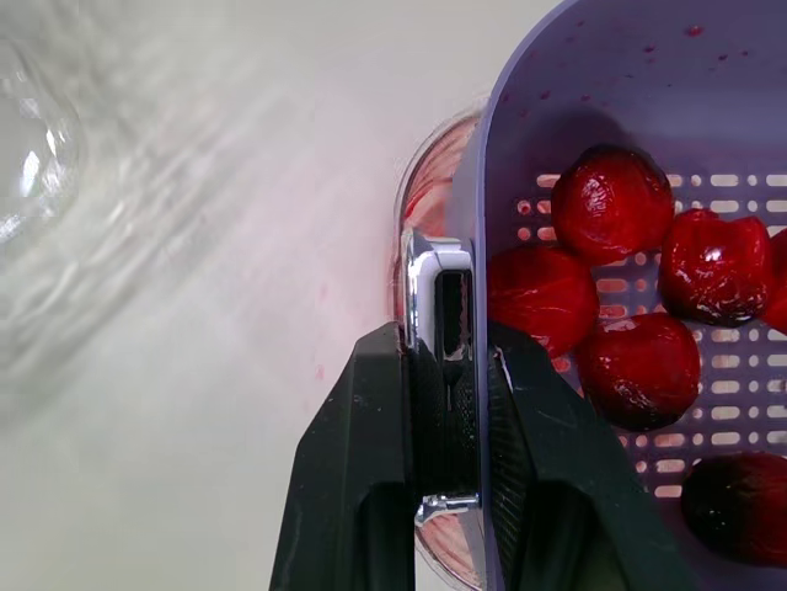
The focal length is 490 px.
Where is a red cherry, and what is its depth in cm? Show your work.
Location: (612, 203)
Edges: (552, 221), (668, 184)
Apparent size = √((668 − 552)² + (221 − 184)²) = 122 px
True size ≈ 3.4 cm
Distance = focal length × true size / apparent size = 490 × 3.4 / 122 = 13.7 cm
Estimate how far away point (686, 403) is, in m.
0.13
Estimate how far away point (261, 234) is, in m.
0.20
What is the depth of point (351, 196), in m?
0.21
